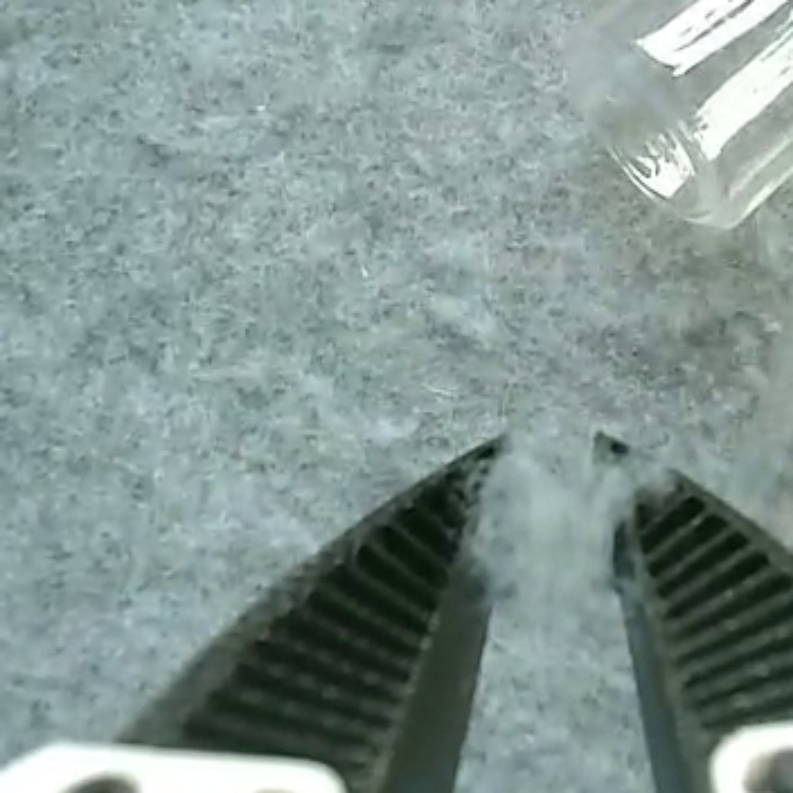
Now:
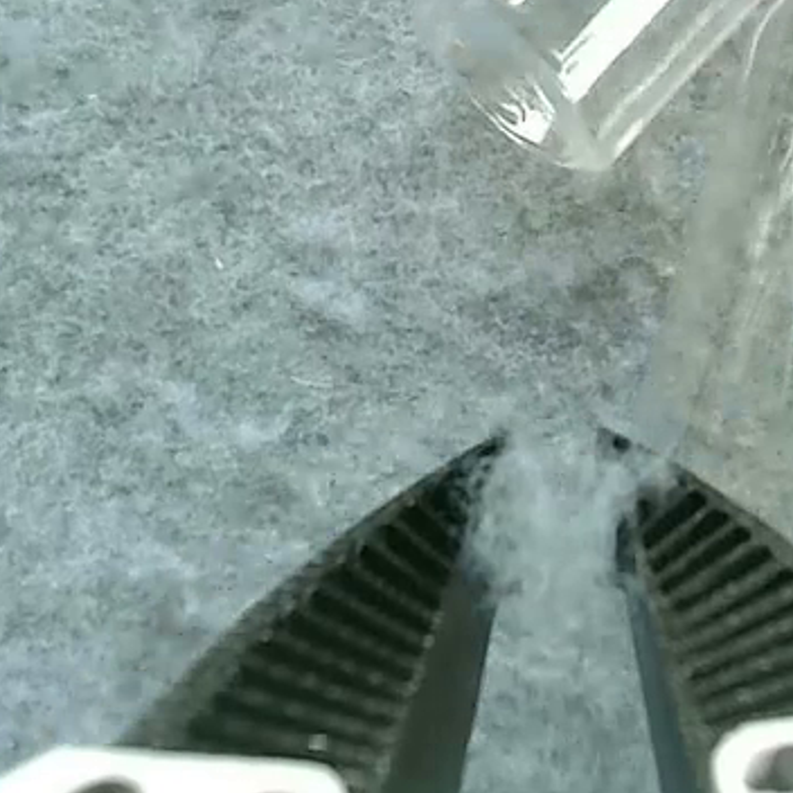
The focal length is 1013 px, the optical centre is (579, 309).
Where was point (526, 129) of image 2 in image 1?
[657, 182]
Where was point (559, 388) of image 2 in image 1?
[664, 423]
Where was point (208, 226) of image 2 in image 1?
[357, 237]
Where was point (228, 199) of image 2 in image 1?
[377, 215]
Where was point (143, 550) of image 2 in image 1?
[276, 524]
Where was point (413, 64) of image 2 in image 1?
[554, 111]
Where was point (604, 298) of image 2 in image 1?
[713, 345]
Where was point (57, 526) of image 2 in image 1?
[197, 491]
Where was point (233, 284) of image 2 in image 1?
[375, 293]
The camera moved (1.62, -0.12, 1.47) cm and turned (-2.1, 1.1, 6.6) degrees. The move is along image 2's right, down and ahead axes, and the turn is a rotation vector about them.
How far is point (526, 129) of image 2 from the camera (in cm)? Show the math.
In image 1: (657, 182)
Lens distortion: small
Without the rotation = (657, 182) rotated by (2.1, -1.1, -6.6) degrees = (621, 137)
Shift in x = 621 - 526 = 95 px
Pixels from centre = 621 - 579 = 42 px
Depth = (focal length * move right - pixels from centre * move ahead) / shift = (1013 * 1.62 - 42 * 1.47) / 95 = (1641.06 - 61.74) / 95 = 1579.32 / 95 = 16.6 cm
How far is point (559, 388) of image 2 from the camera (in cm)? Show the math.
In image 1: (664, 423)
Lens distortion: small
Without the rotation = (664, 423) rotated by (2.1, -1.1, -6.6) degrees = (655, 376)
Shift in x = 655 - 559 = 96 px
Pixels from centre = 655 - 579 = 76 px
Depth = (focal length * move right - pixels from centre * move ahead) / shift = (1013 * 1.62 - 76 * 1.47) / 96 = (1641.06 - 111.72) / 96 = 1529.34 / 96 = 15.9 cm
